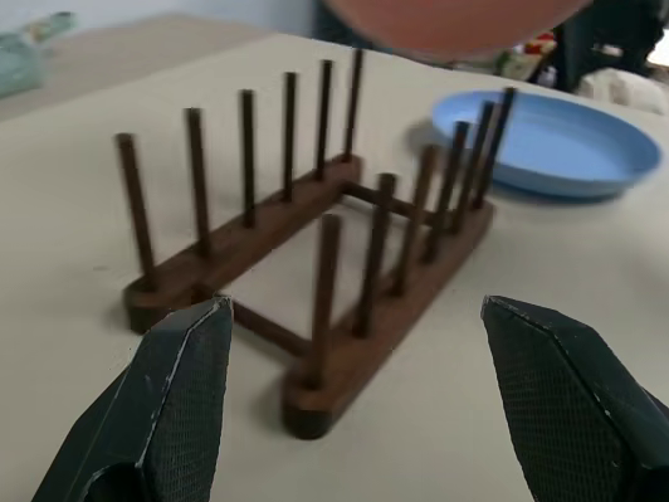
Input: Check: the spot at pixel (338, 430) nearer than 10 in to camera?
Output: yes
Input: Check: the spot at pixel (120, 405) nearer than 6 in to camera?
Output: yes
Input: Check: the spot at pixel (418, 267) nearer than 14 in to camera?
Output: yes
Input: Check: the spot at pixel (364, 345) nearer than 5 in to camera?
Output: no
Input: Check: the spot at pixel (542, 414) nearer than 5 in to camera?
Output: yes
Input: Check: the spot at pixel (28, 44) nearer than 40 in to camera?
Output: yes
